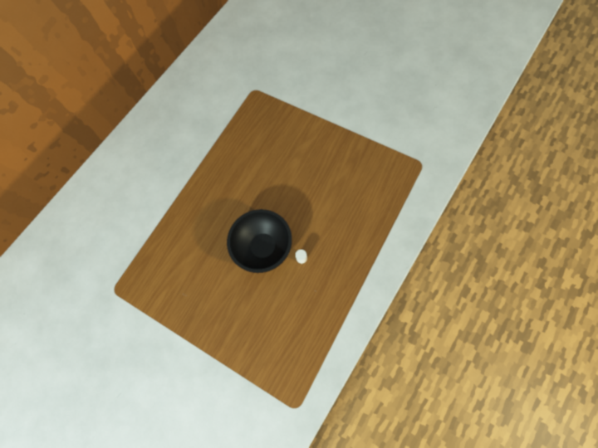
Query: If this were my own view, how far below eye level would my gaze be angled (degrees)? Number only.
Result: 72
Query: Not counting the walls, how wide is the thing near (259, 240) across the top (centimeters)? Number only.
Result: 8.6
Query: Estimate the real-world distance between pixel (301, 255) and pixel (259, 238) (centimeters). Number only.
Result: 7.6
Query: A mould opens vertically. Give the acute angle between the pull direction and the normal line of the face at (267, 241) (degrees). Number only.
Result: 0
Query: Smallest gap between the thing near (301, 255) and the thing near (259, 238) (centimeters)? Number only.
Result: 0.9
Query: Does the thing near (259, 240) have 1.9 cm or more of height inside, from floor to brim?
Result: yes
